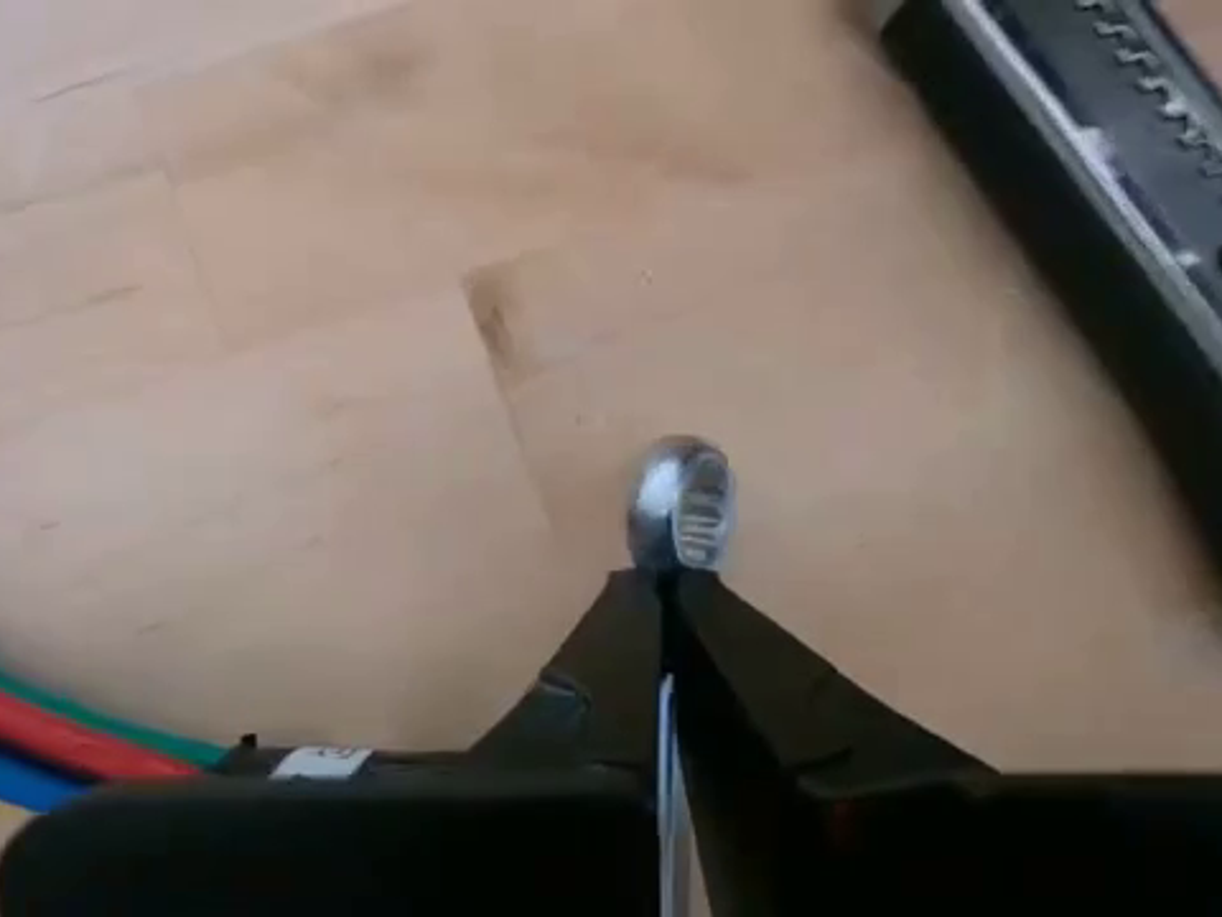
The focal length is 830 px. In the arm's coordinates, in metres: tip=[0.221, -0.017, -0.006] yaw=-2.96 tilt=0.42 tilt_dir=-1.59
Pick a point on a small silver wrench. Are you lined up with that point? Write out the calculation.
Small silver wrench: at (678, 505)
Where the gripper would land: (648, 604)
Gap right in the picture: about 0.005 m
Gap up in the picture: about 0.014 m
Picture right, in the arm's axes = (cos(yaw), sin(yaw)) = (cos(-2.96), sin(-2.96)) = (-0.984, -0.181)
Picture up, in the arm's axes = (-sin(yaw), cos(yaw)) = (0.181, -0.984)
Move = gap right * picture right + gap up * picture up = 0.005 * (-0.984, -0.181) + 0.014 * (0.181, -0.984) = (-0.002, -0.015) m
Target = tip + move = (0.221, -0.017) + (-0.002, -0.015) = (0.219, -0.032) m
Length of the move = sqrt((-0.002)^2 + (-0.015)^2) = 0.015 m
Lined up (within 0.02 m)? 0.015 < 0.02, so yes
